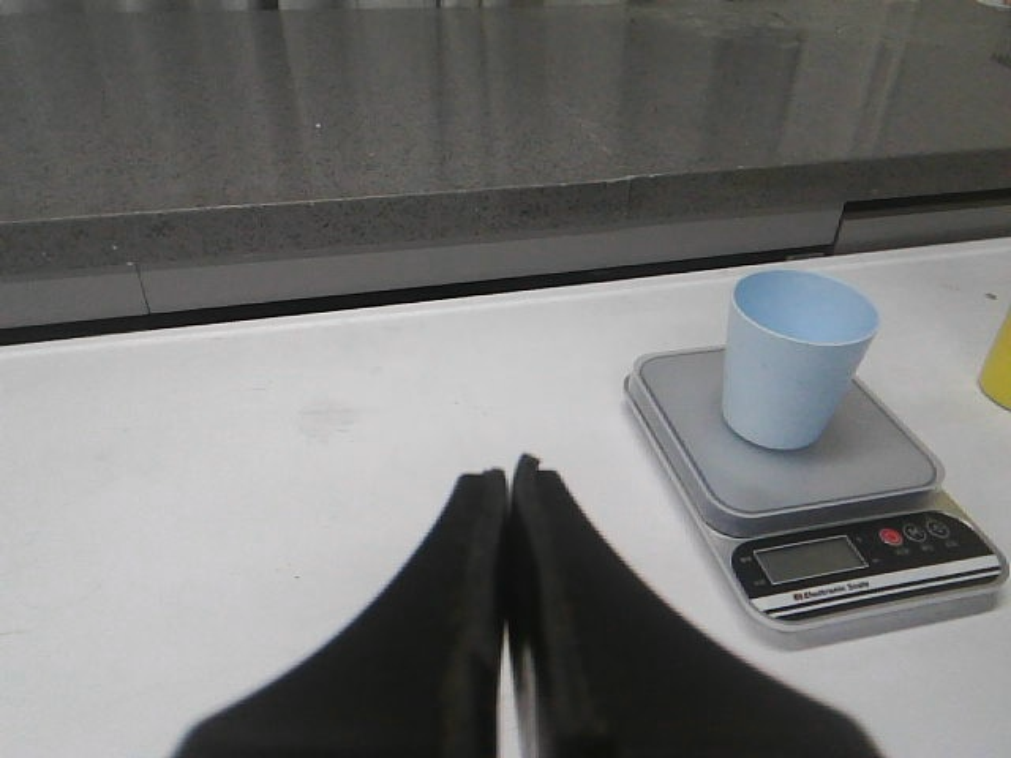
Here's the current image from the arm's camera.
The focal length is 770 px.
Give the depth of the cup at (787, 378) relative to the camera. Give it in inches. 15.8 inches, roughly.
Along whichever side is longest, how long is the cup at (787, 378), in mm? around 101 millimeters
